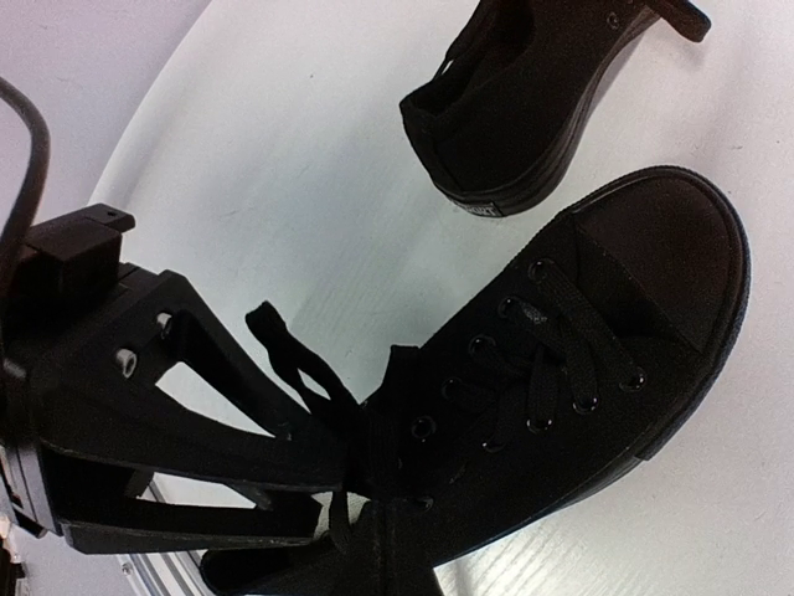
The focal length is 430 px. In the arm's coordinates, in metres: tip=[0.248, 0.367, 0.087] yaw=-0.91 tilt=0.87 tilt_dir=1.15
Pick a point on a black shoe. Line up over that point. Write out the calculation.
Black shoe: pixel (494, 127)
Spot straight below the gripper: (455, 488)
Error right in the image: about 0.024 m
Error up in the image: about 0.123 m
Image right, in the arm's axes = (cos(yaw), sin(yaw)) = (cos(-0.91), sin(-0.91)) = (0.614, -0.790)
Image up, in the arm's axes = (-sin(yaw), cos(yaw)) = (0.790, 0.614)
Move = error right * image right + error up * image up = 0.024 * (0.614, -0.790) + 0.123 * (0.790, 0.614) = (0.112, 0.057) m
New position = tip + move = (0.248, 0.367) + (0.112, 0.057) = (0.360, 0.424) m
Length of the move = sqrt(0.112^2 + 0.057^2) = 0.126 m
Lined up to begin with (within 0.02 m)? 0.126 >= 0.02, so no
